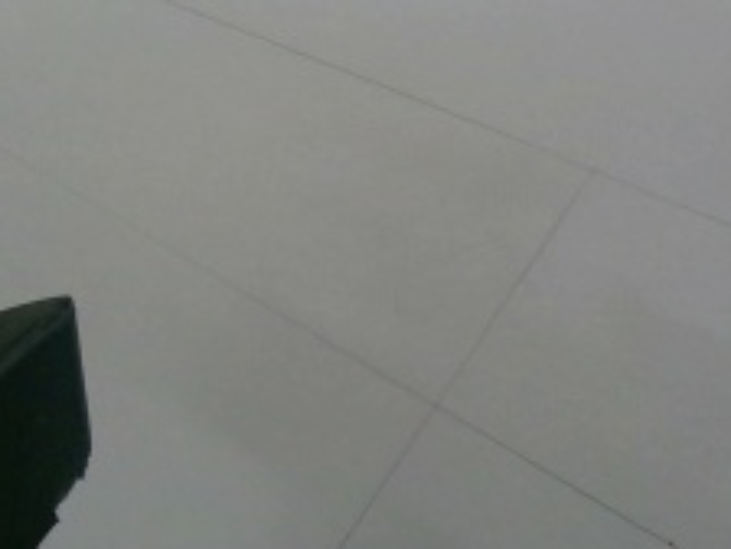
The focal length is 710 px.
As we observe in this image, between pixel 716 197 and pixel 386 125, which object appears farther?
pixel 386 125

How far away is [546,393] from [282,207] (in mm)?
102

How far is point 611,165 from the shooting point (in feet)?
0.736

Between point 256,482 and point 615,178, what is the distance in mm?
141

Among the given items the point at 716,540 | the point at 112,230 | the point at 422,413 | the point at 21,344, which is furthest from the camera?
the point at 112,230

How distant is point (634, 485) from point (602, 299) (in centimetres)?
5.2

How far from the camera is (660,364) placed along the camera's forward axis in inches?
7.43

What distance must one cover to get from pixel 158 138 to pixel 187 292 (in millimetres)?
68

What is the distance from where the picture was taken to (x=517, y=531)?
17.1 centimetres

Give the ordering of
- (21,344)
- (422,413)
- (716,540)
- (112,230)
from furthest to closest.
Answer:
(112,230) → (422,413) → (716,540) → (21,344)

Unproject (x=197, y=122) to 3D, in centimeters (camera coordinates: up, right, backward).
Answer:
(5.5, -6.1, -25.7)

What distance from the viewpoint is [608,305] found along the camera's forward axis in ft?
0.655

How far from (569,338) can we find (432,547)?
6.8 centimetres

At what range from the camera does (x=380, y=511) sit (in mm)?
178

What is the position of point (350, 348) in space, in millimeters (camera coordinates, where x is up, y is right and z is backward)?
(-21, -4, -203)

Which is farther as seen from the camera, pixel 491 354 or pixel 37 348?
pixel 491 354

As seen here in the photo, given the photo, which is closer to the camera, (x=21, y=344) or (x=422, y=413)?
(x=21, y=344)

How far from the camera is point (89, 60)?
284 mm

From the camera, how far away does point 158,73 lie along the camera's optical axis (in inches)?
10.79

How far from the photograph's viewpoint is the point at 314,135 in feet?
0.811

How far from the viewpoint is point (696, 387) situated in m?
0.184

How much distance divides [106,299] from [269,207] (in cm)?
5.9

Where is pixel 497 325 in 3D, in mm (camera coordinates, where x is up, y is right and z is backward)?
(-14, 37, -201)
